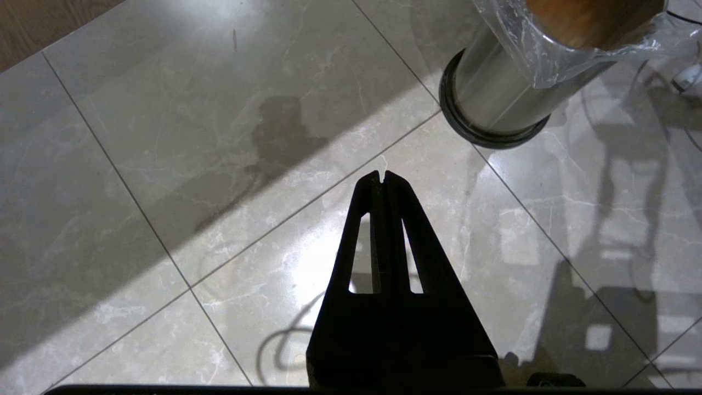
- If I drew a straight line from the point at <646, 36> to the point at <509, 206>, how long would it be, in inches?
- Approximately 13.6 inches.
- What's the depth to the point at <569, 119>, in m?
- Approximately 0.720 meters.
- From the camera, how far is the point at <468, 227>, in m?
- Approximately 0.677 meters.
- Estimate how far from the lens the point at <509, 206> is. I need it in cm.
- Approximately 68.5 centimeters.
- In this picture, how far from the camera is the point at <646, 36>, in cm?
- Approximately 40.2 centimeters.
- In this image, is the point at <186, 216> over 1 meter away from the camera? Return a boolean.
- False
